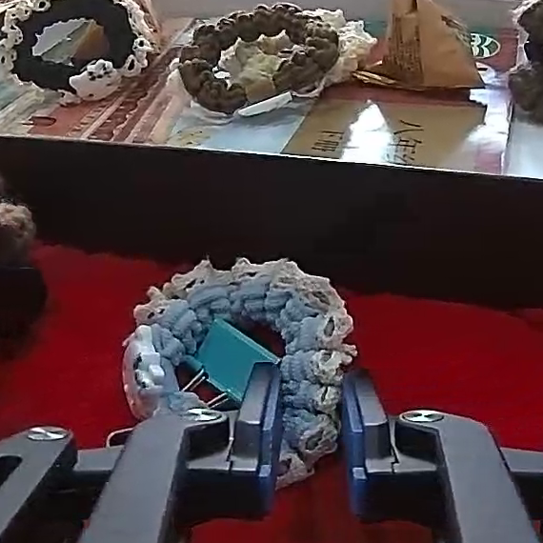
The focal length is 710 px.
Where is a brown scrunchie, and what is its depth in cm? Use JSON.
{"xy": [313, 45], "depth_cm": 29.7}
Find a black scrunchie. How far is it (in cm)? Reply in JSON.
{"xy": [80, 7], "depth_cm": 32.6}
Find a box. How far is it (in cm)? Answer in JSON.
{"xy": [504, 209], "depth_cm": 18.1}
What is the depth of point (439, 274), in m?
0.199
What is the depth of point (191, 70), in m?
0.294
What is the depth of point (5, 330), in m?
0.196
